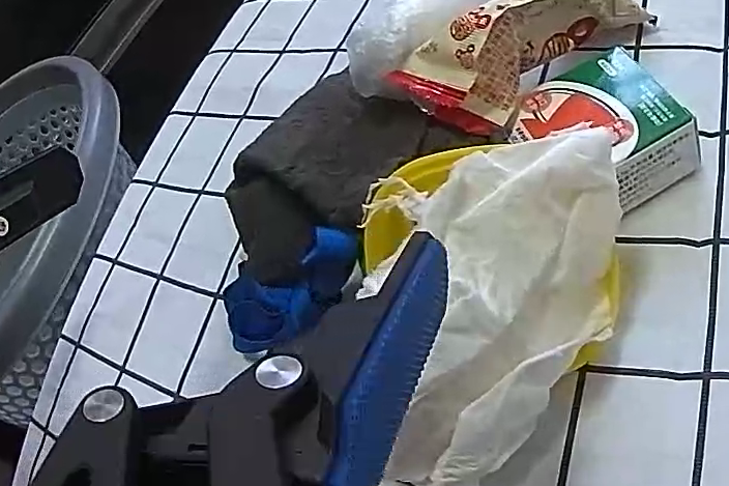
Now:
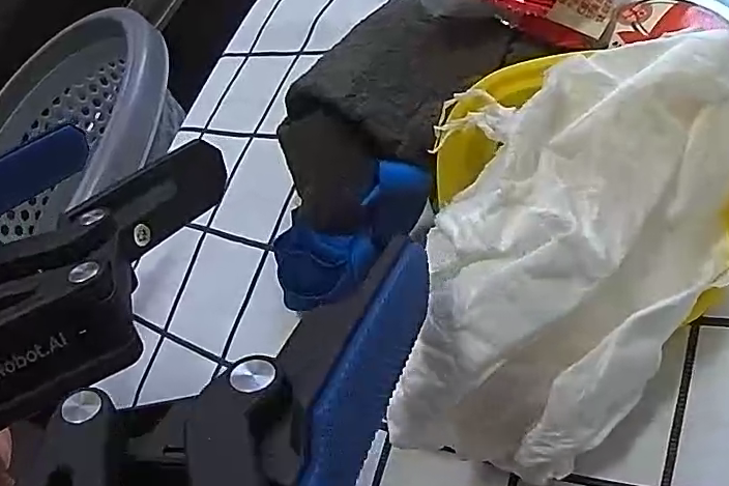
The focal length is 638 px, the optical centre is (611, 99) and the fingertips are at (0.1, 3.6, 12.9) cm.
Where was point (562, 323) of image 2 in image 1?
[465, 369]
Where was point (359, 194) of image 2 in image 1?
[299, 254]
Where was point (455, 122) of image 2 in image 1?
[379, 202]
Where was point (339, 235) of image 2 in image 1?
[280, 288]
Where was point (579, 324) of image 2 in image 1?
[478, 370]
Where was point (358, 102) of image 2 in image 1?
[297, 173]
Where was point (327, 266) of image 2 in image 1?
[271, 315]
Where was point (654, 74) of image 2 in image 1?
[541, 167]
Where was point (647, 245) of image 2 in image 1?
[534, 306]
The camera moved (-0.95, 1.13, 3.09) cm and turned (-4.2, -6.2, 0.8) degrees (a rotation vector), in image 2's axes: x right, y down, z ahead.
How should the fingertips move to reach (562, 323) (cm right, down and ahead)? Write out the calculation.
Match in image 1: (465, 369)
Lens distortion: too large to triangulate
Estimated depth ≈ 12.1 cm
Right of the camera ≈ -1.0 cm
Down from the camera ≈ 4.4 cm
Offset = (right, down, depth) − fingertips = (-1.0, 4.4, 12.1) − (0.1, 3.6, 12.9) = (-1.1, 0.8, -0.8) cm
Would the fingertips close on that exact spot? yes
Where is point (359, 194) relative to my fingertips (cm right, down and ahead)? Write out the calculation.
Match in image 1: (299, 254)
Lens distortion: too large to triangulate
Estimated depth ≈ 18.8 cm
Right of the camera ≈ -7.9 cm
Down from the camera ≈ 3.0 cm
Offset = (right, down, depth) − fingertips = (-7.9, 3.0, 18.8) − (0.1, 3.6, 12.9) = (-8.0, -0.6, 5.9) cm
Would the fingertips close on that exact spot? no
